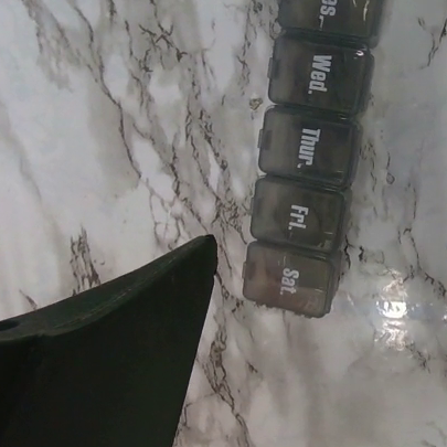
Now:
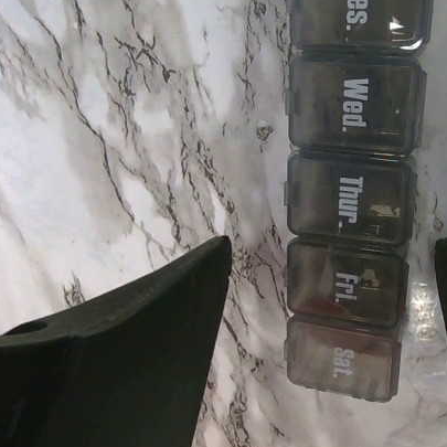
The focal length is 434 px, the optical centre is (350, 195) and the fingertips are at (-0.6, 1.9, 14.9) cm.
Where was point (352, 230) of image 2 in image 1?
[307, 171]
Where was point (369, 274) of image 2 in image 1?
[317, 207]
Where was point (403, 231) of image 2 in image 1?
[347, 174]
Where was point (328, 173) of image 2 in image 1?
[294, 125]
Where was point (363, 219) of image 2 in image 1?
[317, 162]
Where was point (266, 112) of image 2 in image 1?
[258, 87]
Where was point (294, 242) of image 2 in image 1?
[261, 178]
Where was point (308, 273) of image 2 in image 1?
[269, 204]
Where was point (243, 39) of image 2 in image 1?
[243, 29]
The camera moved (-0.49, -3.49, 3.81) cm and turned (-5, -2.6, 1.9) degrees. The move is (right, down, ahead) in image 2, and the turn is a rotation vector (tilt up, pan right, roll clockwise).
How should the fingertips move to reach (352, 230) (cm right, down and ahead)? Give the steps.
Same point in image 1: (307, 171)
Lens distortion: small
With the camera's turn undone = (307, 171) rotated by (5, 2.6, -1.9) degrees = (325, 134)
Parallax in y = 134 - 230 = -96 px
Pixels from centre = 134 - 195 = -61 px
Depth = (focal length * move down - pixels from centre * move ahead) / parallax = (434 * (-3.49) - (-61) * 3.81) / (-96) = (-1514.66 - (-232.41)) / (-96) = -1282.25 / (-96) = 13.4 cm
Right of the camera = (x - centre x) * depth / focal length = (352 - 350) * 13.4 / 434 = 0.1 cm
Down from the camera = (y - centre y) * depth / focal length = (230 - 195) * 13.4 / 434 = 1.1 cm
Offset = (right, down, depth) - fingertips = (0.1, 1.1, 13.4) - (-0.6, 1.9, 14.9) = (0.7, -0.8, -1.5) cm
If I closed now, would that point be between the fingertips? maybe
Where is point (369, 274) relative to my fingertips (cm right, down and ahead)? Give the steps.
Same point in image 1: (317, 207)
Lens distortion: small
With the camera's turn undone = (317, 207) rotated by (5, 2.6, -1.9) degrees = (337, 170)
Parallax in y = 170 - 274 = -104 px
Pixels from centre = 170 - 195 = -25 px
Depth = (focal length * move down - pixels from centre * move ahead) / parallax = (434 * (-3.49) - (-25) * 3.81) / (-104) = (-1514.66 - (-95.25)) / (-104) = -1419.41 / (-104) = 13.6 cm
Right of the camera = (x - centre x) * depth / focal length = (369 - 350) * 13.6 / 434 = 0.6 cm
Down from the camera = (y - centre y) * depth / focal length = (274 - 195) * 13.6 / 434 = 2.5 cm
Offset = (right, down, depth) - fingertips = (0.6, 2.5, 13.6) - (-0.6, 1.9, 14.9) = (1.2, 0.6, -1.3) cm
If I closed now, would that point be between the fingertips? yes
